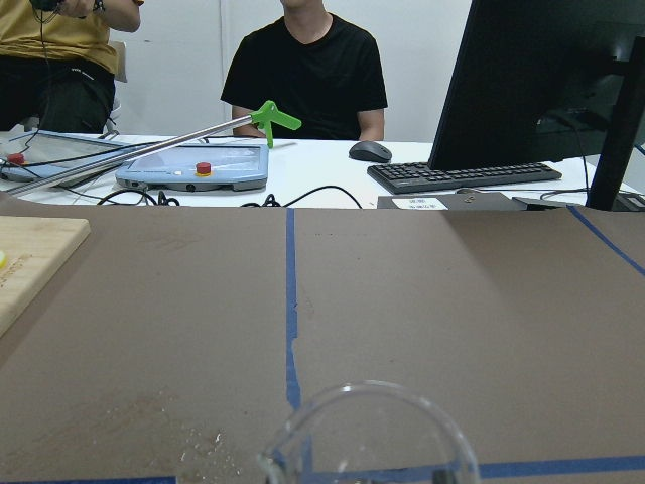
Give an estimate of the distance between the surface at (410, 303) and the surface at (107, 196).
(1) 0.36 meters (2) 0.66 meters
2
Of the two, the surface at (107, 196) and the surface at (8, 312), which is closest to the camera?
(1) the surface at (107, 196) (2) the surface at (8, 312)
2
Can you tell how far the surface at (266, 334) is from the camera?
(1) 0.08 meters (2) 0.04 meters (3) 0.18 meters (4) 0.40 meters
4
how much further is the surface at (622, 240) than the surface at (410, 303) from the cam
(1) 0.56 meters (2) 1.13 meters (3) 0.28 meters (4) 0.14 meters
4
I need to know which is nearer the camera, the surface at (341, 38) or the surface at (622, 214).
(1) the surface at (341, 38) (2) the surface at (622, 214)
2
Q: distance between the surface at (341, 38) and the surface at (8, 312)?
(1) 1.29 meters (2) 0.67 meters (3) 0.35 meters
1
The surface at (266, 334) and the surface at (622, 214): distance?
(1) 0.56 meters (2) 1.22 meters
1
